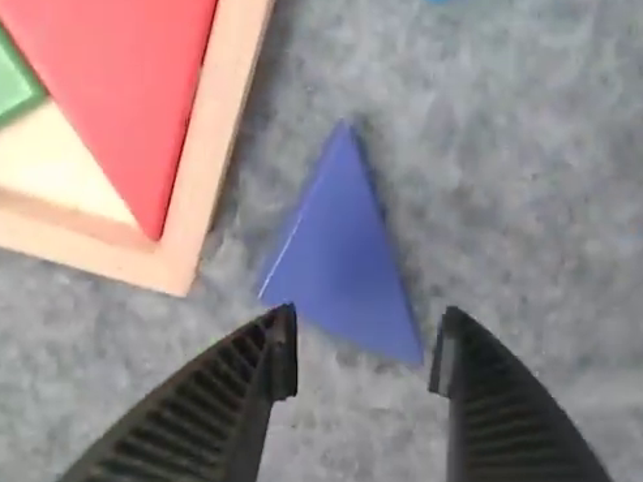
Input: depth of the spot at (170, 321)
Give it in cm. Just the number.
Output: 15.3
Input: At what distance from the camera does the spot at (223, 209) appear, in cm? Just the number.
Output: 14.0
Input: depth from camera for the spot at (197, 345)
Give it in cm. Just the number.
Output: 15.6
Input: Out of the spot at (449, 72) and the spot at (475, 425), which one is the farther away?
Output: spot at (449, 72)
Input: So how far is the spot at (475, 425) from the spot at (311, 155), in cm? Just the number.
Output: 7.0
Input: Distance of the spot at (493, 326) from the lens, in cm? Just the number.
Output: 15.5
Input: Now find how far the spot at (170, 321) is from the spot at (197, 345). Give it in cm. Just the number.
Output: 1.0
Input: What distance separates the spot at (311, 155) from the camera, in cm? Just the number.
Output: 13.5
